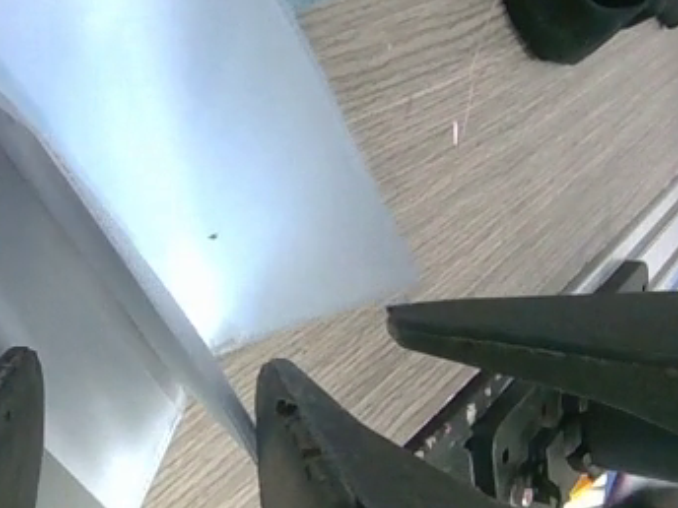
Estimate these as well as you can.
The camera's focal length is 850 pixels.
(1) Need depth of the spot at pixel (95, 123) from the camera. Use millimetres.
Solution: 164 mm.
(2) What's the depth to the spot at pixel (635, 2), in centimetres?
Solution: 36.7 cm.
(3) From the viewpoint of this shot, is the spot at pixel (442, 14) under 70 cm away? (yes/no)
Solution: Yes.
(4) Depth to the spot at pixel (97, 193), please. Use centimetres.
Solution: 16.8 cm.
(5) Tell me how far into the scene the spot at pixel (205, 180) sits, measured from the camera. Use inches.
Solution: 7.0 in.
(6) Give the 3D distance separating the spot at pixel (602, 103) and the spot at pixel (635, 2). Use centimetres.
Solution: 9.2 cm.
